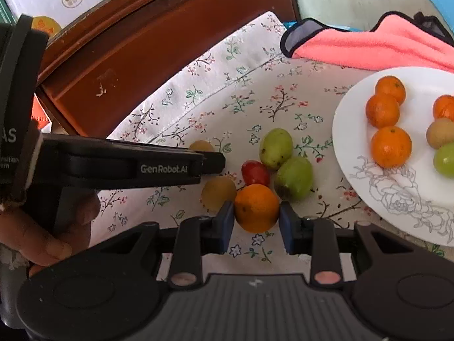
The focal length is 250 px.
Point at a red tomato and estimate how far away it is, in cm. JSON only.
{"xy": [255, 172], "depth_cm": 19.3}
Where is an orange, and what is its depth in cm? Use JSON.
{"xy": [256, 208], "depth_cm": 12.9}
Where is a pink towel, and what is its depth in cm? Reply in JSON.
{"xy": [389, 47], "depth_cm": 24.9}
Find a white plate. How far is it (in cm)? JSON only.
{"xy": [422, 211], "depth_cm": 13.5}
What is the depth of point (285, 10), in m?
0.414
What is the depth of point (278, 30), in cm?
37.4
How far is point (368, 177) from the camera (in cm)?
16.5
